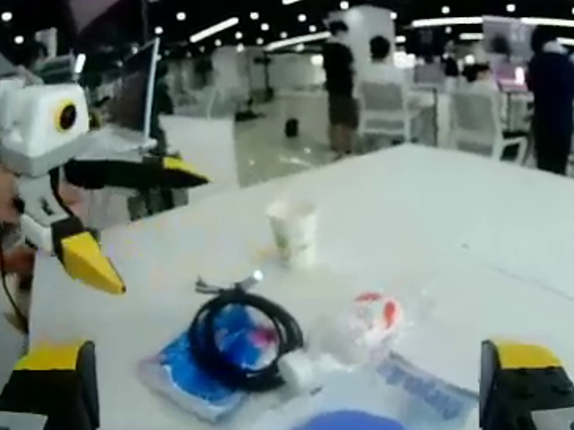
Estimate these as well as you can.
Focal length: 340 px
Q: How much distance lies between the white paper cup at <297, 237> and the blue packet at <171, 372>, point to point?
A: 9.4 in
